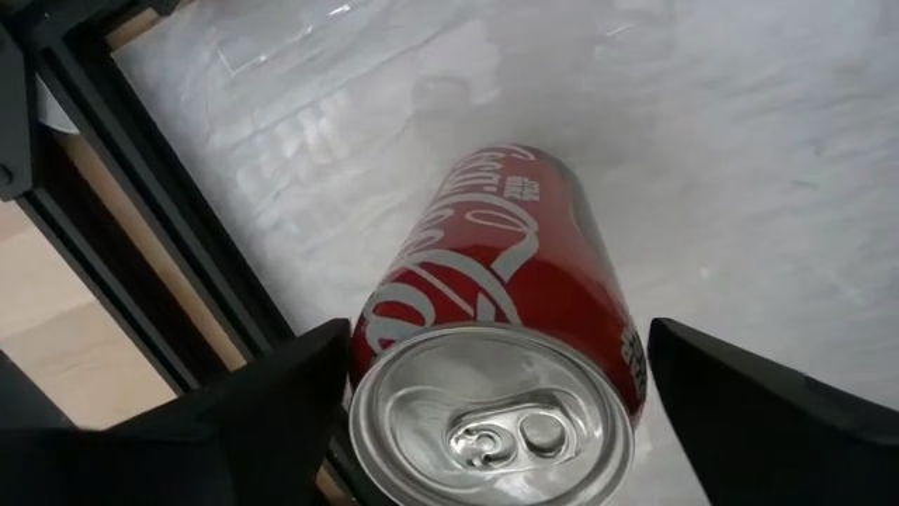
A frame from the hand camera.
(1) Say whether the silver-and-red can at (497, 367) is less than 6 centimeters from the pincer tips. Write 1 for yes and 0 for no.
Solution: 1
